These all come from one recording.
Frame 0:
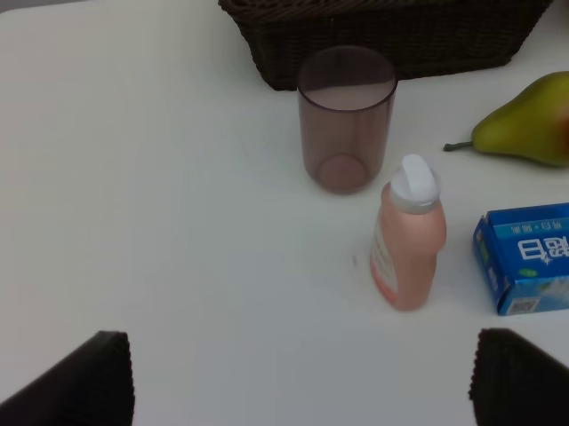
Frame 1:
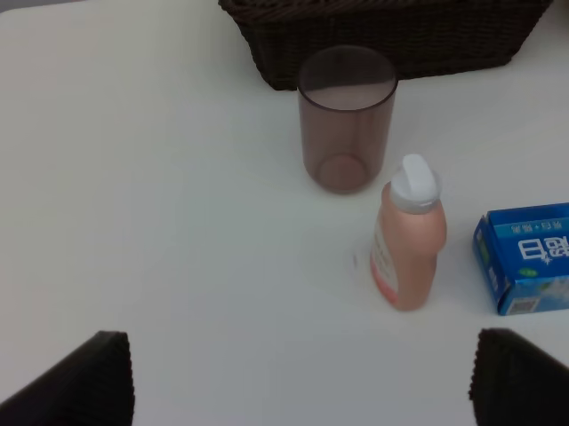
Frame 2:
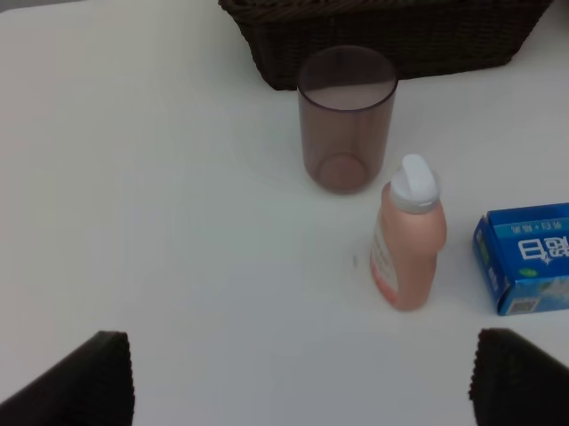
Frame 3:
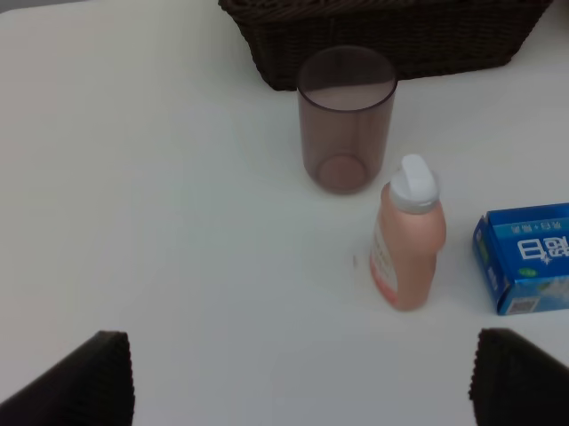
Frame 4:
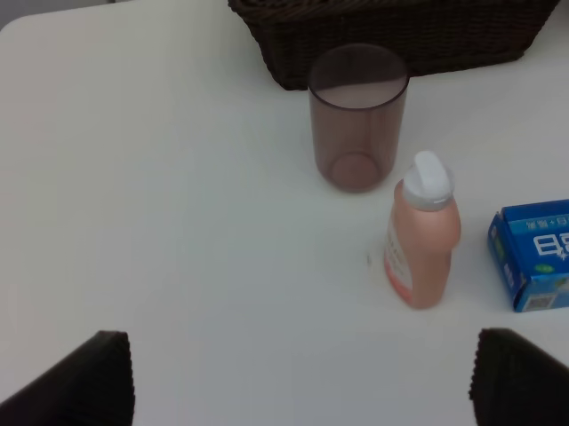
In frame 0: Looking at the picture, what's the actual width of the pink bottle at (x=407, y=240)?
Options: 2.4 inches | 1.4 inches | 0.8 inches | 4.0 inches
1.4 inches
